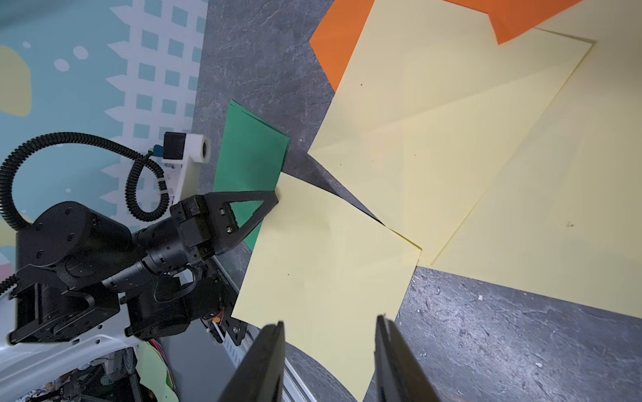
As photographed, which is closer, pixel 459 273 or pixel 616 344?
pixel 616 344

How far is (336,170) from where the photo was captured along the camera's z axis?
0.336m

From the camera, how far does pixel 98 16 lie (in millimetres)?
507

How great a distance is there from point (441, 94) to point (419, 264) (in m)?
0.147

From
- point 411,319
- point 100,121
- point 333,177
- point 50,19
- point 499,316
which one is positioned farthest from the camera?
point 100,121

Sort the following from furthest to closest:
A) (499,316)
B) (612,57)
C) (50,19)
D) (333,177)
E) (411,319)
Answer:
(50,19), (333,177), (411,319), (499,316), (612,57)

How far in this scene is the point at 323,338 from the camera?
1.192 ft

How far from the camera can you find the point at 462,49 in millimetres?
231

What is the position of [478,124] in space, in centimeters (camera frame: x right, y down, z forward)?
(12.9, -5.9, 22.6)

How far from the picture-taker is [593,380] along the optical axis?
187 mm

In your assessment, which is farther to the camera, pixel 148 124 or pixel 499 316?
pixel 148 124

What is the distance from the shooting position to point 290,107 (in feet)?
1.292

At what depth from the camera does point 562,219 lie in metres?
0.192

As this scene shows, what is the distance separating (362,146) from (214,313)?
412 millimetres

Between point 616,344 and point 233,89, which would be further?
point 233,89

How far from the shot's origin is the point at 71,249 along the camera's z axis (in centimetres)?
24.5

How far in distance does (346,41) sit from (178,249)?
291 mm

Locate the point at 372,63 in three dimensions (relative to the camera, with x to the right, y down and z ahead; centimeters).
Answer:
(5.5, -13.8, 29.4)

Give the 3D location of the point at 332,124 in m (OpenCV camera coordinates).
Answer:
(0.014, -0.087, 0.337)

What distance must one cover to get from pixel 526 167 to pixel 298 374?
1.212 feet

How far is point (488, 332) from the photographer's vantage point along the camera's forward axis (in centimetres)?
23.0

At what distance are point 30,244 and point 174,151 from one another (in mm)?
145

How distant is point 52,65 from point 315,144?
518 mm
